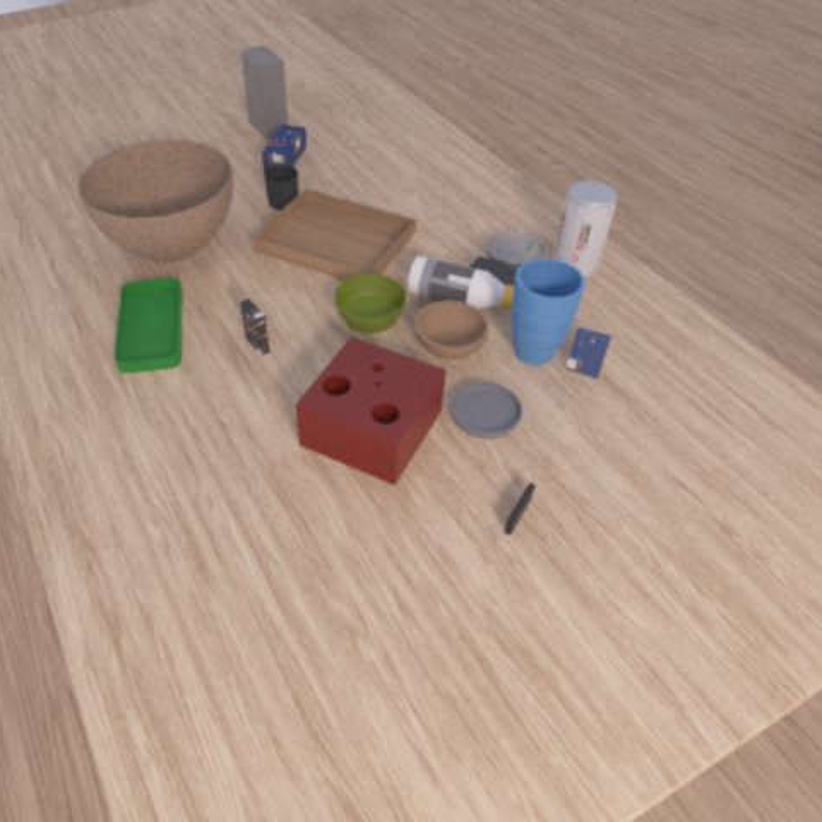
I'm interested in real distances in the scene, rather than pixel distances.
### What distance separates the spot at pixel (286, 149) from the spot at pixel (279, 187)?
5.1 inches.

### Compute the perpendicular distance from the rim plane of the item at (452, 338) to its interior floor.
1.3 inches.

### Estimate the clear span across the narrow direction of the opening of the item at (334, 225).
6.0 inches.

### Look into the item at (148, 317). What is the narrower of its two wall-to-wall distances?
3.1 inches.

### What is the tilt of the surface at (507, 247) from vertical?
90°.

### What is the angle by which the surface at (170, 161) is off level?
75°.

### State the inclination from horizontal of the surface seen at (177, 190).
56°.

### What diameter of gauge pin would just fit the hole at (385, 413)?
1.2 inches.

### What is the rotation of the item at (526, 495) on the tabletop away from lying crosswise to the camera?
60°.

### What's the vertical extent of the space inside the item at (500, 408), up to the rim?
0.4 inches.

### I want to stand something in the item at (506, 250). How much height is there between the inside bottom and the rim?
0.4 inches.

